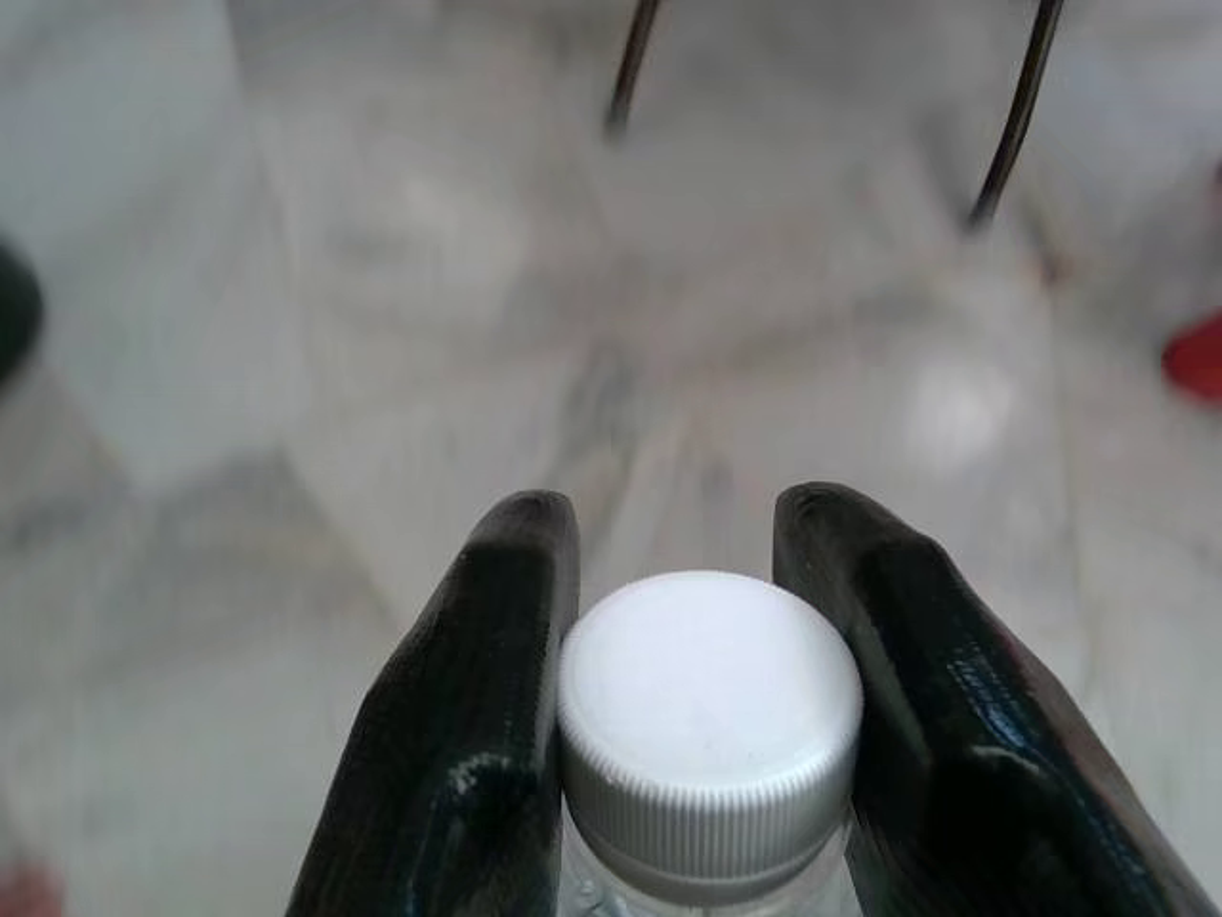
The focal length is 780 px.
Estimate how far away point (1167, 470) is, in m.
0.82
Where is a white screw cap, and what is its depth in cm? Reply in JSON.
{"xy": [707, 717], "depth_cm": 6.5}
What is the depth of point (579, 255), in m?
0.83
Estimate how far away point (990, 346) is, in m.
0.84
